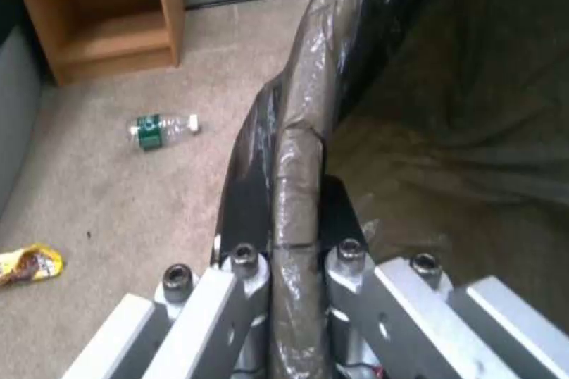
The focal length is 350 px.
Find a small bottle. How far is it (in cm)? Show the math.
Location: (151, 131)
Edge pixels: (129, 136), (198, 123)
Apparent span = sqrt((198 - 129)^2 + (136 - 123)^2) = 70 px
Real span ≈ 16.8 cm
Depth = focal length * real span / apparent span = 350 * 16.8 / 70 = 84.0 cm
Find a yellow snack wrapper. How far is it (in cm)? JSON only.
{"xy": [36, 261], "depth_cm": 67.5}
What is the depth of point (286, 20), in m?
1.199
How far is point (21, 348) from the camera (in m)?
0.604
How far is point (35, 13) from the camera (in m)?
0.971
